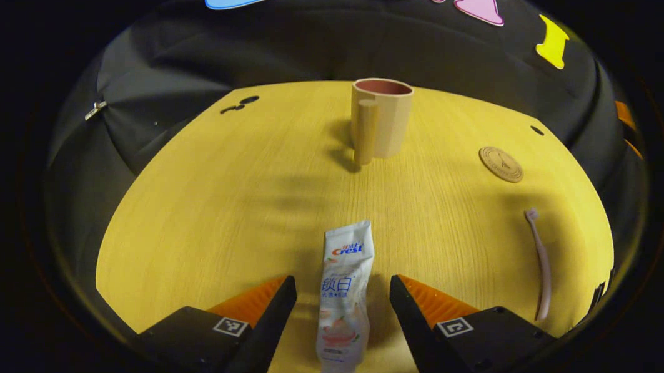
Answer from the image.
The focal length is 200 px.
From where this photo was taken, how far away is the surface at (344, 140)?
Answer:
~29.8 cm
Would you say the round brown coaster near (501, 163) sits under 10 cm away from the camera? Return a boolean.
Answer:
False
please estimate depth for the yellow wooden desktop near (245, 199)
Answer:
~22.6 cm
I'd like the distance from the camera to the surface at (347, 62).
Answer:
~42.6 cm
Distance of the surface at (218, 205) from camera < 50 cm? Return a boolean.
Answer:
True
